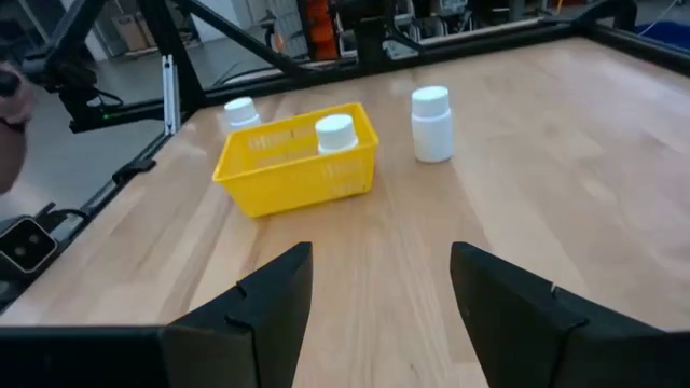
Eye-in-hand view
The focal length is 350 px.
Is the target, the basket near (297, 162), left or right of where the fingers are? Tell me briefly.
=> From what I can see, left.
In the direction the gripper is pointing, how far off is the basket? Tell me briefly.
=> Looks like 201 mm.
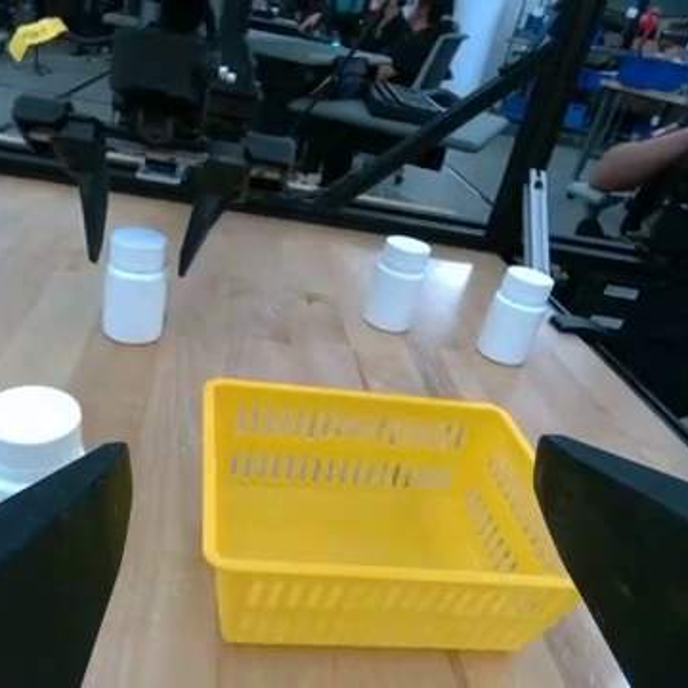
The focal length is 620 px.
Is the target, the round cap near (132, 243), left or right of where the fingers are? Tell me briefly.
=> From what I can see, left.
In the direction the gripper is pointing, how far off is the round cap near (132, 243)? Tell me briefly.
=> Looks like 289 mm.
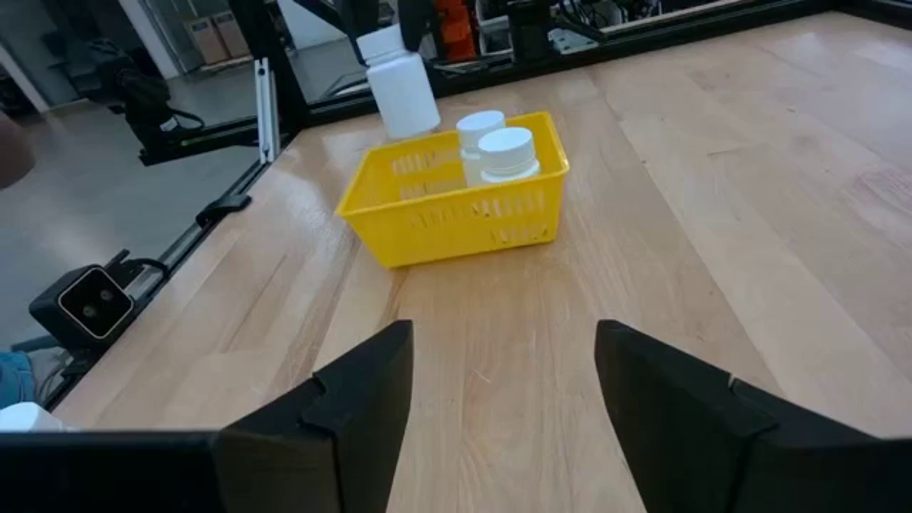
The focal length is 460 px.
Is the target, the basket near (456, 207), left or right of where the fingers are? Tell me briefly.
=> From what I can see, left.
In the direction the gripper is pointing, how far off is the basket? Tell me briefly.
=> Looks like 196 mm.
